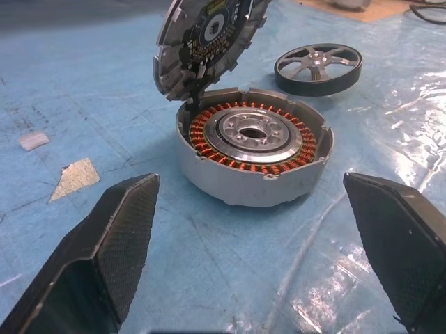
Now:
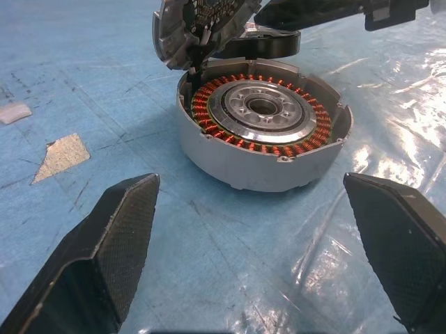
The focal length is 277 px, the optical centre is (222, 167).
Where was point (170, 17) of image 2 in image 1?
[168, 59]
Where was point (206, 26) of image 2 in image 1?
[201, 63]
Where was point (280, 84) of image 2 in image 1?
[270, 110]
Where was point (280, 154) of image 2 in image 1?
[267, 172]
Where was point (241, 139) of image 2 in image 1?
[233, 160]
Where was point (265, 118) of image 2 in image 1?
[255, 141]
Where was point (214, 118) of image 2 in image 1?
[209, 142]
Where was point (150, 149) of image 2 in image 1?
[153, 171]
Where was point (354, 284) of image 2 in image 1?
[338, 291]
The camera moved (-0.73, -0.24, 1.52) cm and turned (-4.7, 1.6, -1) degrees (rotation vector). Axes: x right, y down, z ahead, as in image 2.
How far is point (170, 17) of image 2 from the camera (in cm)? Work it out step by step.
Match in image 1: (168, 59)
Lens distortion: small
With the camera's turn undone = (168, 59) rotated by (4.7, -1.6, 1) degrees = (160, 30)
Shift in y = 30 - 17 = 13 px
Pixels from centre = 30 - 167 = -137 px
Depth = (focal length × move down - pixels from centre × move ahead) / shift = (277 × (-0.24) - (-137) × 1.52) / 13 = (-66.48 - (-208.24)) / 13 = 141.76 / 13 = 10.9 cm
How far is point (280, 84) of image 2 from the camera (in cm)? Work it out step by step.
Match in image 1: (270, 110)
Lens distortion: small
With the camera's turn undone = (270, 110) rotated by (4.7, -1.6, 1) degrees = (264, 87)
Shift in x = 264 - 280 = -16 px
Pixels from centre = 264 - 222 = 42 px
Depth = (focal length × move right - pixels from centre × move ahead) / shift = (277 × (-0.73) - 42 × 1.52) / (-16) = (-202.21 - 63.84) / (-16) = -266.05 / (-16) = 16.6 cm
